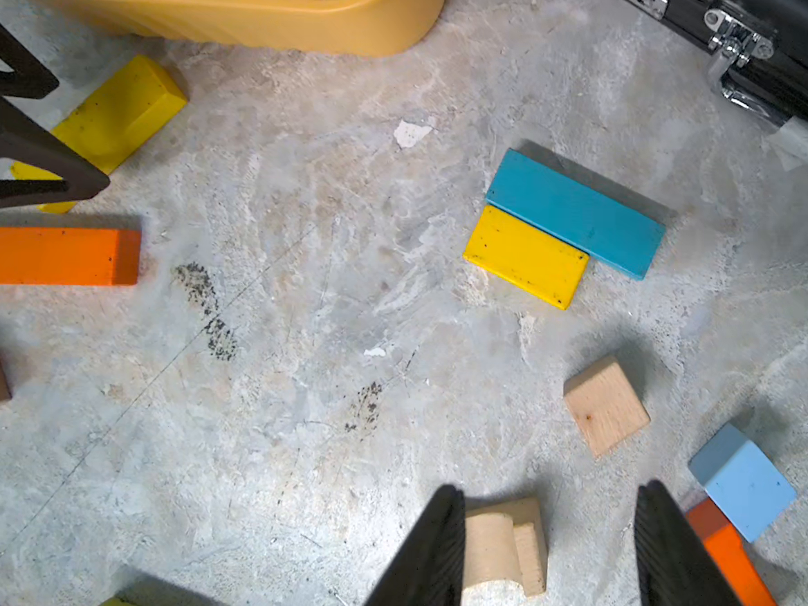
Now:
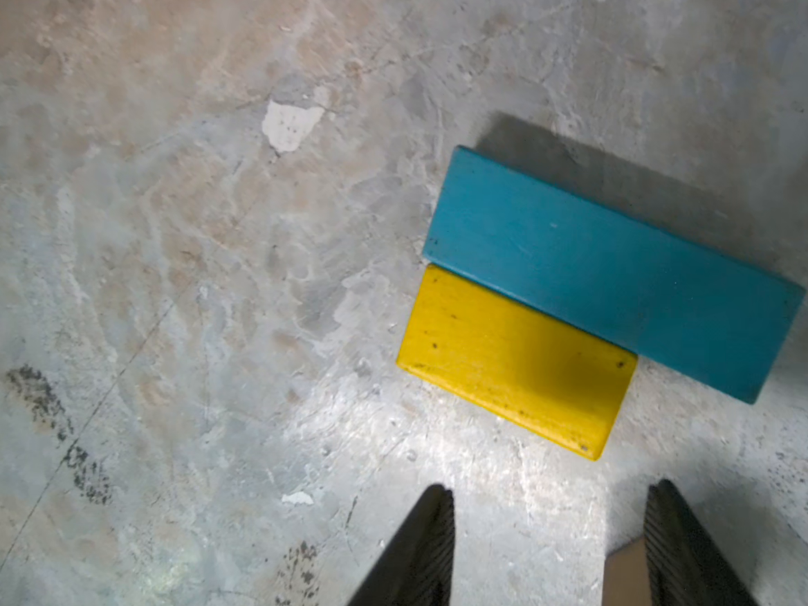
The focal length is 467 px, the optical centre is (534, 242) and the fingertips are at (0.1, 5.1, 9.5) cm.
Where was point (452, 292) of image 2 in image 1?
[498, 218]
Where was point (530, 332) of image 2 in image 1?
[536, 239]
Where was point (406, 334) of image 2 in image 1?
[470, 239]
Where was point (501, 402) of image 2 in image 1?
[517, 276]
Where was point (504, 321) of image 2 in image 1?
[523, 233]
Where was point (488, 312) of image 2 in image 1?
[515, 229]
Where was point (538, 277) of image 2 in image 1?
[544, 212]
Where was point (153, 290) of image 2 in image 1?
[303, 218]
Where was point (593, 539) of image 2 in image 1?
[558, 373]
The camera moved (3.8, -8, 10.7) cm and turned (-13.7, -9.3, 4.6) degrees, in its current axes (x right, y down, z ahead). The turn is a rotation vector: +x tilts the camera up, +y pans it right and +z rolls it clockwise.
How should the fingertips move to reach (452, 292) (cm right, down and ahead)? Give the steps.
In image 1: (498, 218)
Lens distortion: small
Corrected for the turn = (498, 218) rotated by (13.7, 9.3, -4.6) degrees = (568, 102)
Parallax in y = 102 − 292 = -190 px
Pixels from centre = 102 − 242 = -140 px
Depth = (focal length × move down − pixels from centre × move ahead) ÷ parallax = (467 × (-8) − (-140) × 10.7) ÷ (-190) = (-3736 − (-1498)) ÷ (-190) = -2238 ÷ (-190) = 11.8 cm
Right of the camera = (x − centre x) × depth ÷ focal length = (452 − 534) × 11.8 ÷ 467 = -2.1 cm
Down from the camera = (y − centre y) × depth ÷ focal length = (292 − 242) × 11.8 ÷ 467 = 1.3 cm
From the fingertips = (right, down, depth) − fingertips = (-2.1, 1.3, 11.8) − (0.1, 5.1, 9.5) = (-2.2, -3.8, 2.3) cm
If I closed now, would that point be between the fingertips? no
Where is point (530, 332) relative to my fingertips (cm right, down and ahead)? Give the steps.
In image 1: (536, 239)
Lens distortion: small
Corrected for the turn = (536, 239) rotated by (13.7, 9.3, -4.6) degrees = (609, 121)
Parallax in y = 121 − 332 = -211 px
Pixels from centre = 121 − 242 = -121 px
Depth = (focal length × move down − pixels from centre × move ahead) ÷ parallax = (467 × (-8) − (-121) × 10.7) ÷ (-211) = (-3736 − (-1294.7)) ÷ (-211) = -2441.3 ÷ (-211) = 11.6 cm
Right of the camera = (x − centre x) × depth ÷ focal length = (530 − 534) × 11.6 ÷ 467 = -0.1 cm
Down from the camera = (y − centre y) × depth ÷ focal length = (332 − 242) × 11.6 ÷ 467 = 2.2 cm
From the fingertips = (right, down, depth) − fingertips = (-0.1, 2.2, 11.6) − (0.1, 5.1, 9.5) = (-0.2, -2.9, 2.1) cm
If I closed now, would that point be between the fingertips? no
